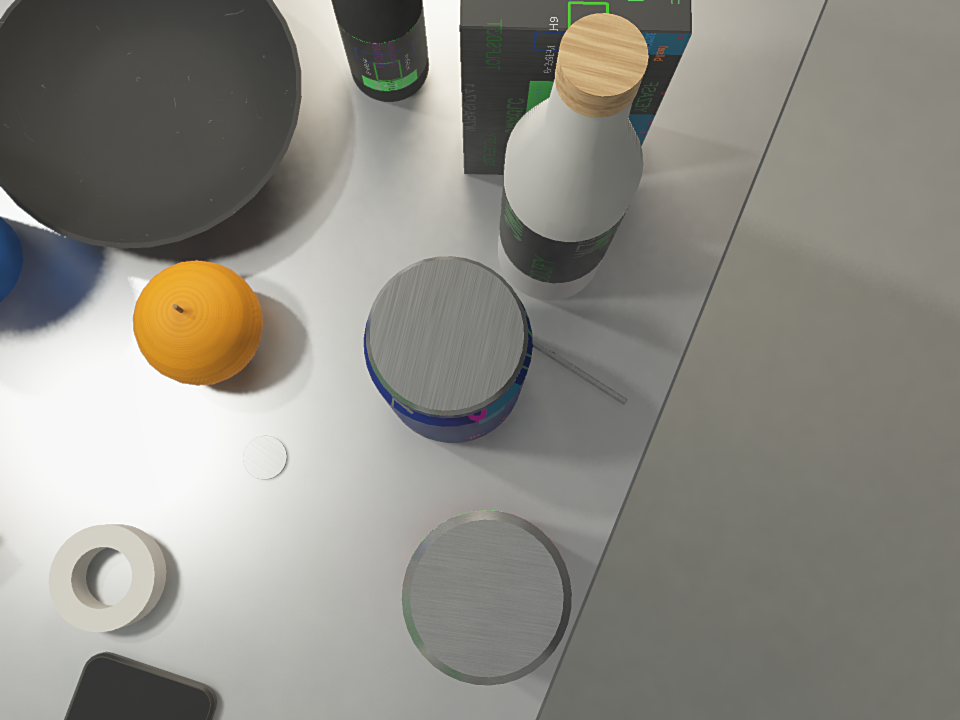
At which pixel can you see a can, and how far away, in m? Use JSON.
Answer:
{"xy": [486, 597], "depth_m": 0.398}

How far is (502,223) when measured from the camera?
468mm

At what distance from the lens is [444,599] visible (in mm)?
398

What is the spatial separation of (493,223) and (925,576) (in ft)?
3.36

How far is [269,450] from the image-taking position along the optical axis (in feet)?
1.69

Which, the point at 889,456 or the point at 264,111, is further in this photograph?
the point at 889,456

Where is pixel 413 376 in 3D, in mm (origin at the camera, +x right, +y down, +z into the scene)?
(-29, 7, 404)

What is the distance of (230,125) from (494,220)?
166 mm

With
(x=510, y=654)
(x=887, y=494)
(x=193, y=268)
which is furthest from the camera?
(x=887, y=494)

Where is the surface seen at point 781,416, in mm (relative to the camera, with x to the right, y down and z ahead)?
(427, 80, 1312)

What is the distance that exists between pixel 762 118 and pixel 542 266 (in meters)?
0.19

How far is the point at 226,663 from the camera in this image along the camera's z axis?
49.9cm

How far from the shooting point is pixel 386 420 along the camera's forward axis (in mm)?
521

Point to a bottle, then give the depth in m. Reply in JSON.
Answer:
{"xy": [573, 162], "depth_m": 0.363}

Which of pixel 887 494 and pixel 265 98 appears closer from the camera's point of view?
pixel 265 98

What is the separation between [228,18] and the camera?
541 mm

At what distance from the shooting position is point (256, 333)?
1.615ft

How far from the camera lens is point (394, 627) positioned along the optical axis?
50.2 cm

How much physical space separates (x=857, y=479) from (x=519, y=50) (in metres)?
1.08
